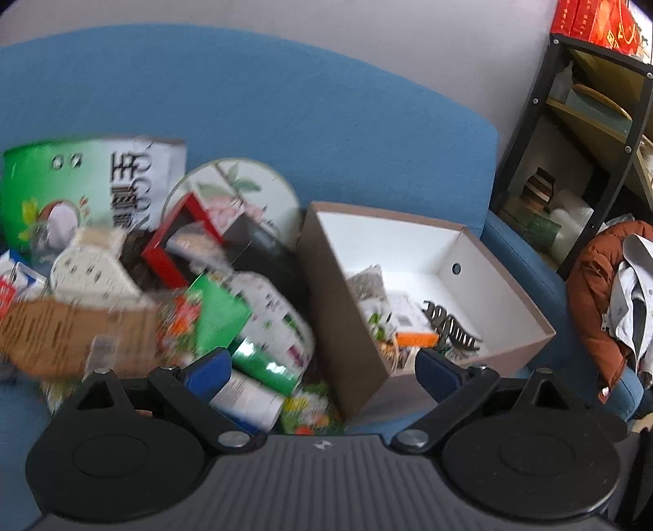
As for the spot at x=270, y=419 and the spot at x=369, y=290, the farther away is the spot at x=369, y=290.
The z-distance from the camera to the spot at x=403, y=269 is 514 millimeters.
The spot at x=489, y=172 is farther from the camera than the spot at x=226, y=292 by 244 millimeters.
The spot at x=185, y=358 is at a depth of 182 millimeters.
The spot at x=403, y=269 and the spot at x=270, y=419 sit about 386 millimeters from each other.
